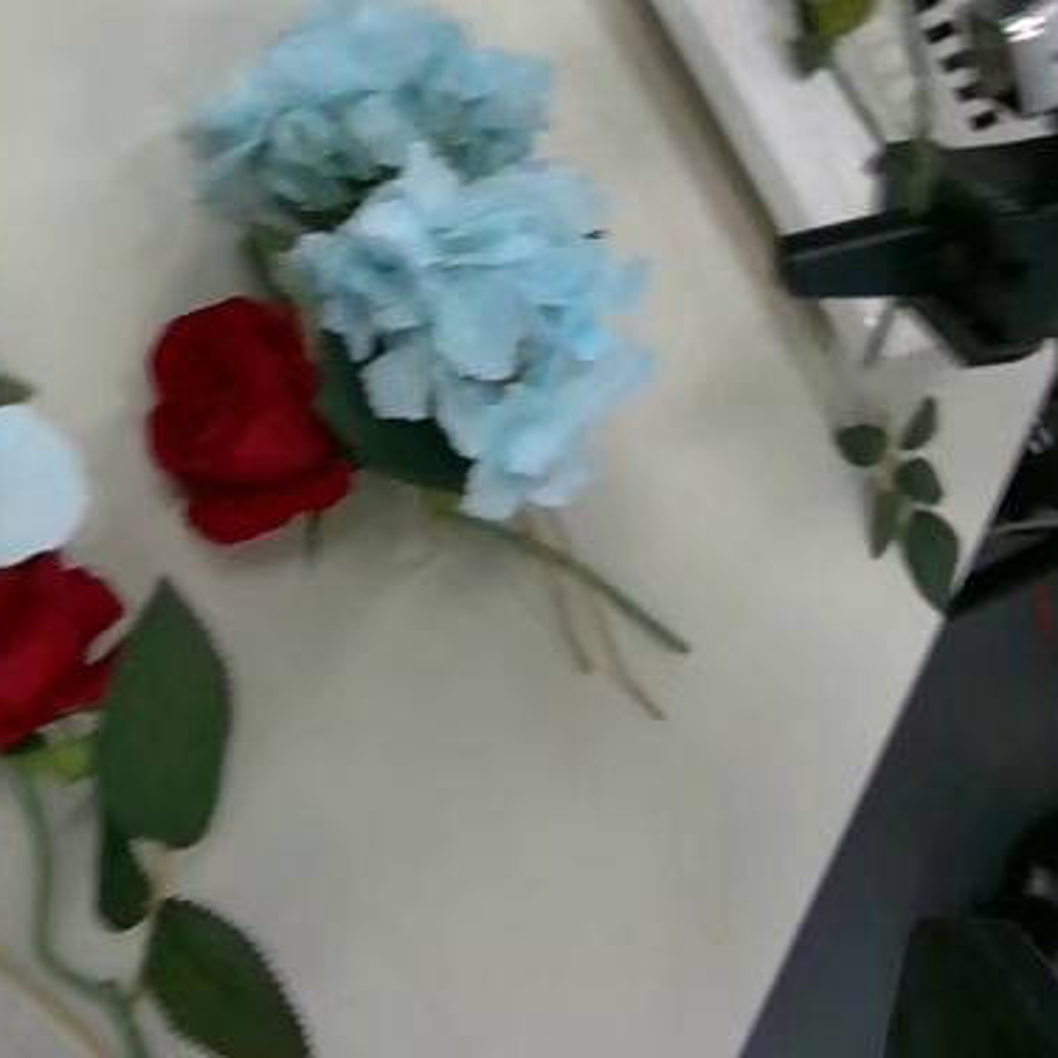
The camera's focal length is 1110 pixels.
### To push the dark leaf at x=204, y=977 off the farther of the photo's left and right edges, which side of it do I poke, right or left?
left

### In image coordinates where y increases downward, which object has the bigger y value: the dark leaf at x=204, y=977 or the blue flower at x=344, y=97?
the dark leaf

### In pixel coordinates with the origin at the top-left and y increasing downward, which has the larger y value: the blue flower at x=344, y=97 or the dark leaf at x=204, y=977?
the dark leaf

